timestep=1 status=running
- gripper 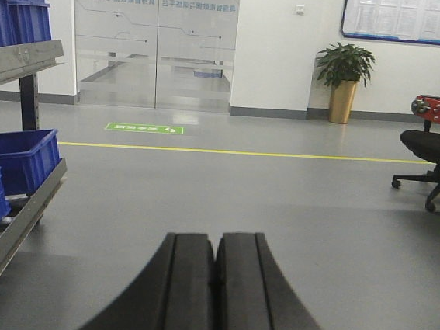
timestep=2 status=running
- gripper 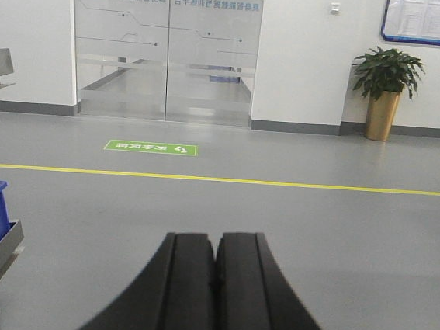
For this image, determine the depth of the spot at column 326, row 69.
3.89 metres
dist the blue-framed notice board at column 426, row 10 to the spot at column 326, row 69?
1.21 metres
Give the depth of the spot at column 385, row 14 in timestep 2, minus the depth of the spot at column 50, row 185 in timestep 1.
2.43 metres
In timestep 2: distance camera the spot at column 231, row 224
2.06 metres
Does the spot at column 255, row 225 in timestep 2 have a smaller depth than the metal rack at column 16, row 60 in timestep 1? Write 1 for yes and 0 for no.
0
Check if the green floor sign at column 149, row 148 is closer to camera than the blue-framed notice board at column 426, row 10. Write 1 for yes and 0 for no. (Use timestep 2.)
1
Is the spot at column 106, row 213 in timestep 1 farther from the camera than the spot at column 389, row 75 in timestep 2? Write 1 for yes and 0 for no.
0
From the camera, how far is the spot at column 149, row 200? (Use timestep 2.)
2.22 metres
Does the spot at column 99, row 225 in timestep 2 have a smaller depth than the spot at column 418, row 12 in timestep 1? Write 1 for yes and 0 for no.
1
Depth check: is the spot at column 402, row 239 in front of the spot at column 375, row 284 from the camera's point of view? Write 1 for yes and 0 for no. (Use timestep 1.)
0
